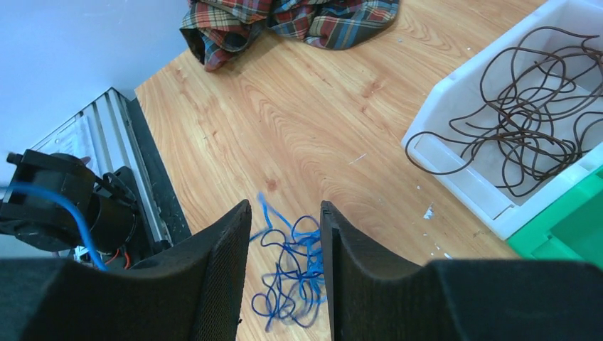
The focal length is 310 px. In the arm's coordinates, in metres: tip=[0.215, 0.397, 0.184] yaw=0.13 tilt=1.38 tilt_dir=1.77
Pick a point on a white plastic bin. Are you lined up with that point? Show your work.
White plastic bin: at (505, 211)
Going straight down, the gripper lands at: (349, 271)
Gap right in the picture ≈ 0.131 m
Gap up in the picture ≈ 0.028 m
Picture right, in the arm's axes = (cos(yaw), sin(yaw)) = (cos(0.13), sin(0.13)) = (0.992, 0.130)
Picture up, in the arm's axes = (-sin(yaw), cos(yaw)) = (-0.130, 0.992)
Move = gap right × picture right + gap up × picture up = 0.131 × (0.992, 0.130) + 0.028 × (-0.130, 0.992) = (0.126, 0.045) m
Target = tip + move = (0.215, 0.397) + (0.126, 0.045) = (0.341, 0.442) m
Length of the move = √(0.126² + 0.045²) = 0.134 m
Lined up (within 0.02 m)? 0.134 ≥ 0.02, so no
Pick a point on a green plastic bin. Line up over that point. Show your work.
Green plastic bin: at (555, 243)
Going straight down, the gripper lands at: (349, 271)
Gap right in the picture ≈ 0.153 m
Gap up in the picture ≈ 0.002 m
Picture right, in the arm's axes = (cos(yaw), sin(yaw)) = (cos(0.13), sin(0.13)) = (0.992, 0.130)
Picture up, in the arm's axes = (-sin(yaw), cos(yaw)) = (-0.130, 0.992)
Move = gap right × picture right + gap up × picture up = 0.153 × (0.992, 0.130) + 0.002 × (-0.130, 0.992) = (0.152, 0.022) m
Target = tip + move = (0.215, 0.397) + (0.152, 0.022) = (0.367, 0.419) m
Length of the move = √(0.152² + 0.022²) = 0.154 m
Lined up to begin with (within 0.02 m)? 0.154 ≥ 0.02, so no
